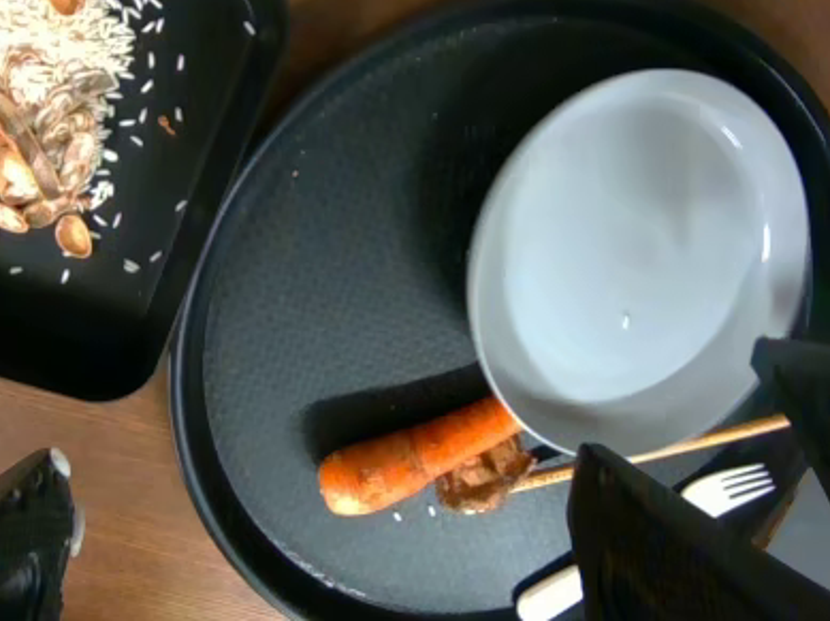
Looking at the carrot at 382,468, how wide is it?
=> 26 mm
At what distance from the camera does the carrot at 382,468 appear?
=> 334 mm
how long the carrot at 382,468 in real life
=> 101 mm
